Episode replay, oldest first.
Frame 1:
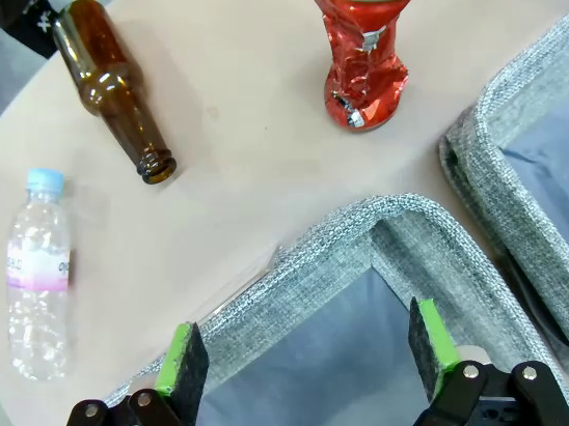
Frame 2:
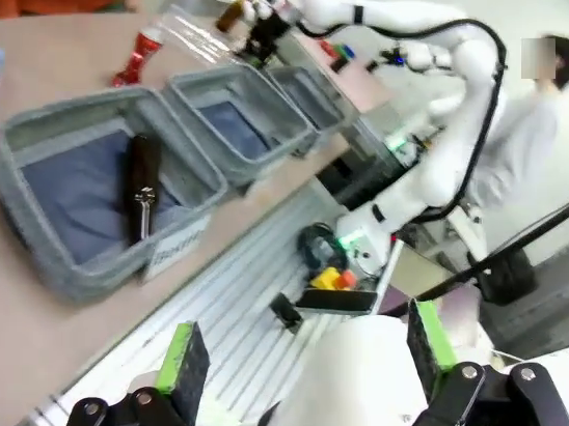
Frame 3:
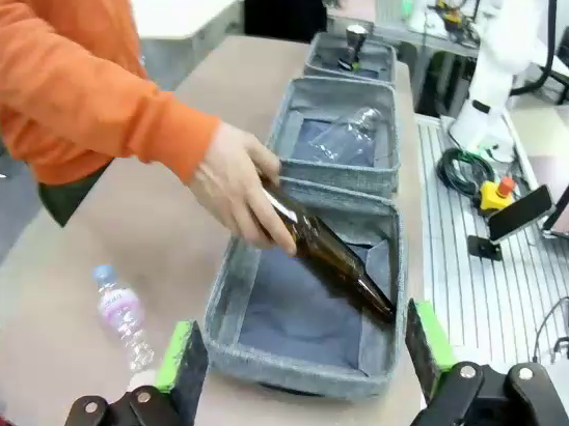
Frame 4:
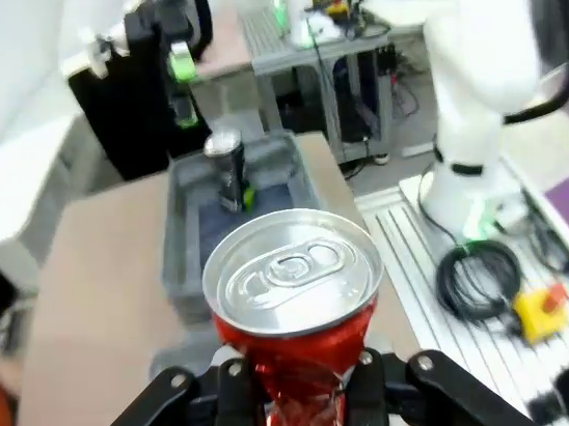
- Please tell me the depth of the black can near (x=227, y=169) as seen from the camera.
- 55.9 cm
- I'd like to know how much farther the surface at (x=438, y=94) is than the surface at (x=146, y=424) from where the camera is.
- 46.6 cm
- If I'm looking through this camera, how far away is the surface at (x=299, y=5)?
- 137.8 cm
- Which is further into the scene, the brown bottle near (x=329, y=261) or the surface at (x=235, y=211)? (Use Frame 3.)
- The brown bottle near (x=329, y=261)
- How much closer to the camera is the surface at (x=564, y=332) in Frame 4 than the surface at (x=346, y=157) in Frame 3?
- 22.1 cm
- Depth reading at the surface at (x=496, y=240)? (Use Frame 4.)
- 60.6 cm
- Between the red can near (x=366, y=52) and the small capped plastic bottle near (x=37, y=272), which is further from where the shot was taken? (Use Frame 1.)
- The small capped plastic bottle
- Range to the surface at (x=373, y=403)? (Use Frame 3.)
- 41.6 cm
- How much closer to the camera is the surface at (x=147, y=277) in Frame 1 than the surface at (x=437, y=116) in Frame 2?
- 159.4 cm
